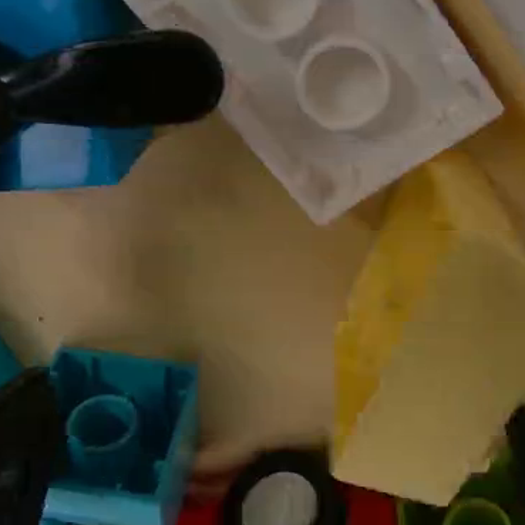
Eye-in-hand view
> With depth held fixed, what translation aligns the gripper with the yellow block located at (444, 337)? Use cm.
right 2.1 cm, up 2.3 cm
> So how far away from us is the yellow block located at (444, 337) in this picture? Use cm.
7.3 cm
